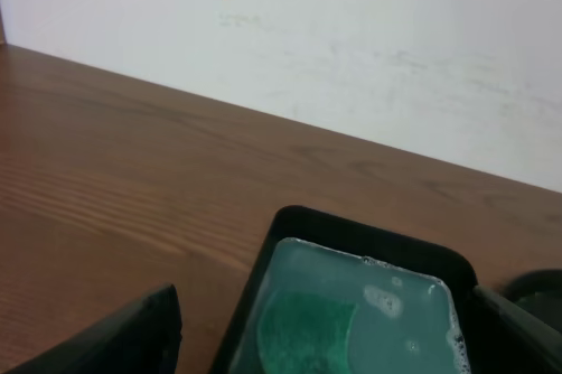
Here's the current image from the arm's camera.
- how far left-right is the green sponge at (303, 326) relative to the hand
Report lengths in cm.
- Left 1.2 cm.
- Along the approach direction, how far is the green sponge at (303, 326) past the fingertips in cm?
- ~10.8 cm.
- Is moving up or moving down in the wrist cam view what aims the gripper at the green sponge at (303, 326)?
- Down.
